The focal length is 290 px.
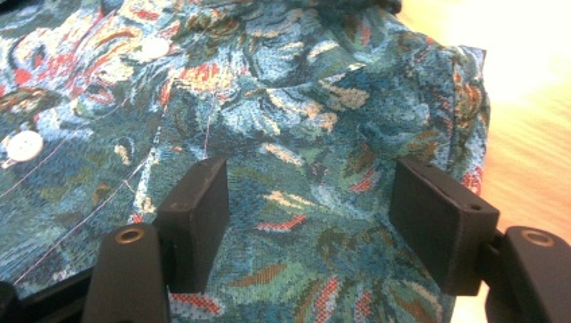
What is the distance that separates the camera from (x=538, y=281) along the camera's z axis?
2.00 inches

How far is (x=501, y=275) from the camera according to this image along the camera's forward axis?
0.198 feet

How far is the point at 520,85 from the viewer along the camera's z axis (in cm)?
13.4

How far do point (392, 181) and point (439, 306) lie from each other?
3.8 centimetres

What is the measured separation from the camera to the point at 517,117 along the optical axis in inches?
4.94

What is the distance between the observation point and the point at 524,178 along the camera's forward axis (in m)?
0.112

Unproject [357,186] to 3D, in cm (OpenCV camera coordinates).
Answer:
(2.4, 0.8, 9.5)

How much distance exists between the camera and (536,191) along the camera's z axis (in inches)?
4.30

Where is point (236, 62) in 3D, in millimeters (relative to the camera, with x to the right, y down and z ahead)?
(-22, -44, 130)

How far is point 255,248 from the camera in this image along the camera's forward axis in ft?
0.293

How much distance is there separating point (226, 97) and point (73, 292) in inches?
3.07

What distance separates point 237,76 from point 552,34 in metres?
0.163

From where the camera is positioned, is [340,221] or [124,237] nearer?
[124,237]

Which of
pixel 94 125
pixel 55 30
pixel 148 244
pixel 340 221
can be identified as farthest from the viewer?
pixel 55 30

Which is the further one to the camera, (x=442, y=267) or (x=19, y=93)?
(x=19, y=93)

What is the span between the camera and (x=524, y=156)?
0.116 m

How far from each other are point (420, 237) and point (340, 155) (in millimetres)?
36

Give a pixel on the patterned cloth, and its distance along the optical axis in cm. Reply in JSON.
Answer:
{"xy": [303, 175], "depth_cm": 9.7}
